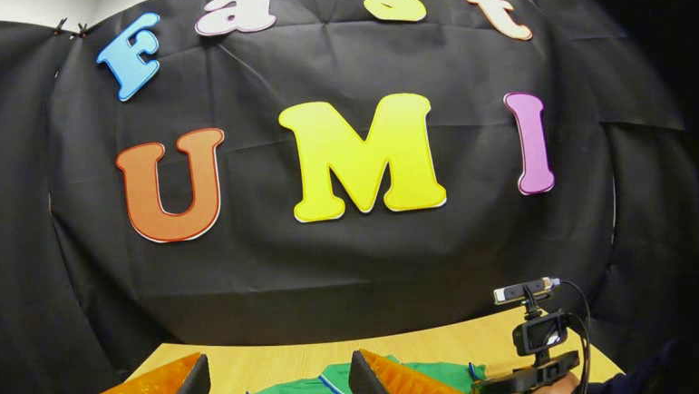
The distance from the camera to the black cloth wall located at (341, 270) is 0.623 m.
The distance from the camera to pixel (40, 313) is 0.346 m.
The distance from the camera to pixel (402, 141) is 0.648 m.
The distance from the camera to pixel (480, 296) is 0.648 m.
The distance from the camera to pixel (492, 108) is 0.663 m.
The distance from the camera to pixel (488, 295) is 0.651 m.
